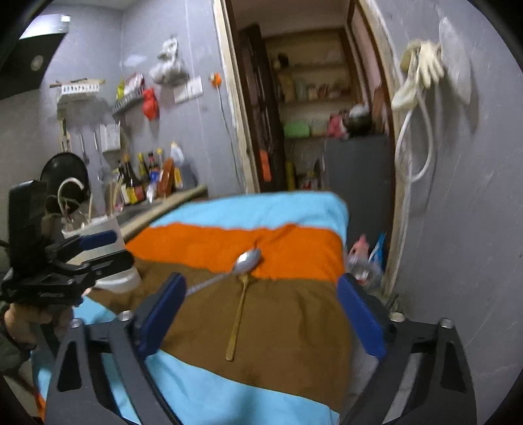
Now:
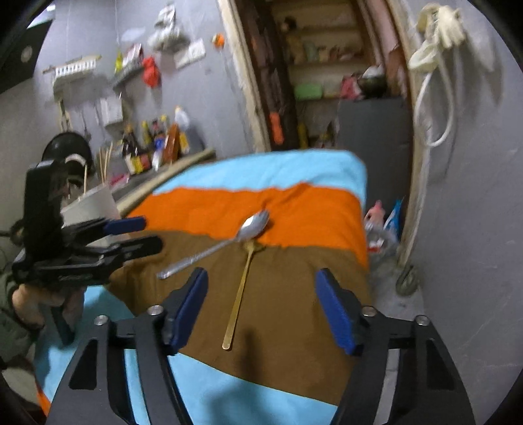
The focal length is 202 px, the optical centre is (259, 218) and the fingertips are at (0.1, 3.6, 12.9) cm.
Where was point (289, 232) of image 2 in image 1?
[278, 266]
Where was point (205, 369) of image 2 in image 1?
[210, 376]
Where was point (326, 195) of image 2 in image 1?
[310, 234]
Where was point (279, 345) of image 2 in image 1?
[274, 356]
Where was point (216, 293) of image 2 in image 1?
[217, 316]
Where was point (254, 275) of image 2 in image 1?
[249, 302]
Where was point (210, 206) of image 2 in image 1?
[207, 242]
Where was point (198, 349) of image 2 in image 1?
[203, 361]
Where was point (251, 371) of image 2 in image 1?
[252, 377]
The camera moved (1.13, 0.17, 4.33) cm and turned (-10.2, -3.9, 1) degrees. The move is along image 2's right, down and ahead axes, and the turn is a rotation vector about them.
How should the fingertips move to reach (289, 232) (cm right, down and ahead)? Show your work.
Match in image 1: (278, 266)
Lens distortion: small
With the camera's turn undone = (278, 266) rotated by (10.2, 3.9, -1) degrees = (292, 229)
Shift in x = 292 - 289 = 3 px, too small to triangulate
Depth: about 25.9 cm
Right of the camera = (x - centre x) * depth / focal length = (289 - 259) * 25.9 / 202 = 3.8 cm
Down from the camera = (y - centre y) * depth / focal length = (232 - 218) * 25.9 / 202 = 1.8 cm
From the fingertips = (right, down, depth) - fingertips = (3.8, 1.8, 25.9) - (0.1, 3.6, 12.9) = (3.7, -1.8, 13.0) cm
Between the fingers? no
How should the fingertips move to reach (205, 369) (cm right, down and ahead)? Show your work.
Match in image 1: (210, 376)
Lens distortion: too large to triangulate
Depth: about 11.9 cm
Right of the camera: about -4.2 cm
Down from the camera: about 11.7 cm
From the fingertips = (right, down, depth) - fingertips = (-4.2, 11.7, 11.9) - (0.1, 3.6, 12.9) = (-4.3, 8.1, -1.0) cm
Between the fingers? no
